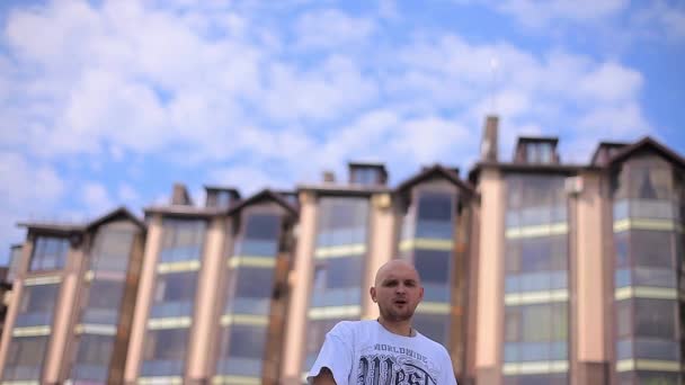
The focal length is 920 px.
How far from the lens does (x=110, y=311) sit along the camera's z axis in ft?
157

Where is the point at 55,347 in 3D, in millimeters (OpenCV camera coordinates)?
(-15008, 8109, 48156)

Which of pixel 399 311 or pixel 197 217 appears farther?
pixel 197 217

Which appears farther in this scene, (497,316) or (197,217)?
(197,217)

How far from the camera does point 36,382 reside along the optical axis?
1877 inches

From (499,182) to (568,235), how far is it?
408cm

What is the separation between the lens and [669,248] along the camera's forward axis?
37.9 m

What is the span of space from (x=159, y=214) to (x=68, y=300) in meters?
6.83

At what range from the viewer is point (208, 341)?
45188mm

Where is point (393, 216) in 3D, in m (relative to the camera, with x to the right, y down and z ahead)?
(2.45, 1.16, 44.03)

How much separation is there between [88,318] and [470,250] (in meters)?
20.2

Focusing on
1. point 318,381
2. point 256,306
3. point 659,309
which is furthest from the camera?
point 256,306

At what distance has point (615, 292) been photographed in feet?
124

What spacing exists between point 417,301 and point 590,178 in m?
37.3

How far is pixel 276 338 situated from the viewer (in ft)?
145

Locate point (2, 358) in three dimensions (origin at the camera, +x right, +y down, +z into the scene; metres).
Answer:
(-18.31, 8.96, 49.59)

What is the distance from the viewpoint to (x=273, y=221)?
46719 mm

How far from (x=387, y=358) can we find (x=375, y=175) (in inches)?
1655

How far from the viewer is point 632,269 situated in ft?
123

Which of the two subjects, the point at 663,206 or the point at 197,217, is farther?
the point at 197,217

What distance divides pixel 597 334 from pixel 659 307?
268 centimetres

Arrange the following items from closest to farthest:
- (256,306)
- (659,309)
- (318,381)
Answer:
(318,381), (659,309), (256,306)

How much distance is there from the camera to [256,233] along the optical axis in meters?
46.4
